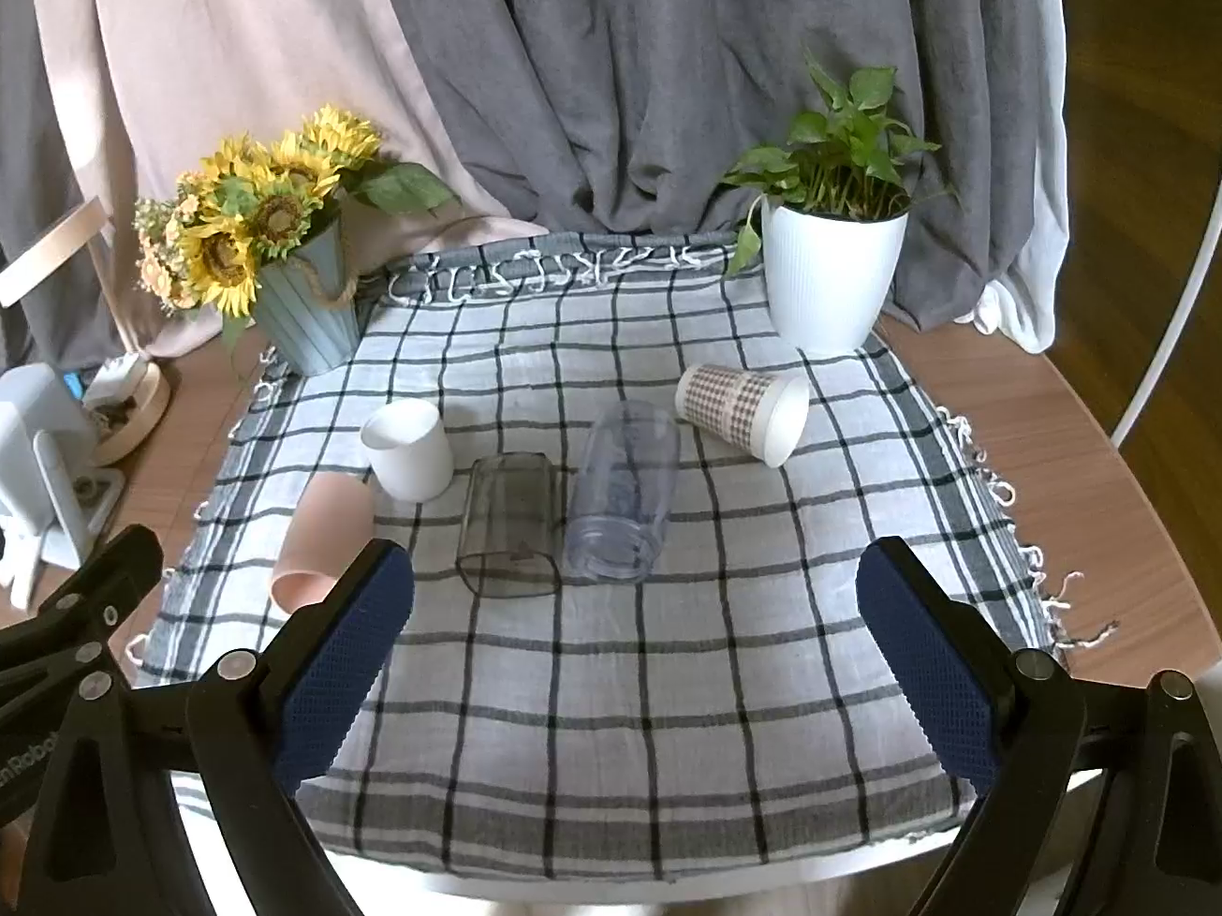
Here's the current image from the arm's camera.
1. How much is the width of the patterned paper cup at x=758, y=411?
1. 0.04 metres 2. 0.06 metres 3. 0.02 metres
2
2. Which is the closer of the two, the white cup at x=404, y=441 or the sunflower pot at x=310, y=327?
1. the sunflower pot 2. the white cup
2
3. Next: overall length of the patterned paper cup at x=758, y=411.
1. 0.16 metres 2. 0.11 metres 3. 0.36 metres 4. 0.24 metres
2
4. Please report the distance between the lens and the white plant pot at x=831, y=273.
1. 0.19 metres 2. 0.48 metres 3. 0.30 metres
2
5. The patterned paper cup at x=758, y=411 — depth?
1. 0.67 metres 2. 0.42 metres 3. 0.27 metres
2
